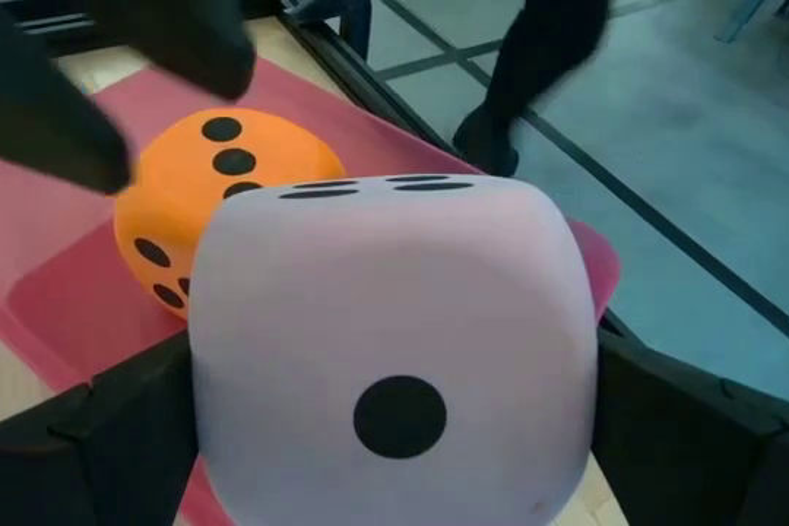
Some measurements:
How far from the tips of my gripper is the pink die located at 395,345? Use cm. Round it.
About 3 centimeters straight-line.
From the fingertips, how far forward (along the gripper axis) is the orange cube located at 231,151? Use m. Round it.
I'd say 0.10 meters.
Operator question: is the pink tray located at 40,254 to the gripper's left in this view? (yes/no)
yes
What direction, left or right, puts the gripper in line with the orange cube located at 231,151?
Left, that's it.
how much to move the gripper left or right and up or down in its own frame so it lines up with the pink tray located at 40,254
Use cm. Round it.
Move the gripper 18 centimeters to the left and 3 centimeters down.
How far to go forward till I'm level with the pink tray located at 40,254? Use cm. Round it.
About 15 centimeters along the axis.
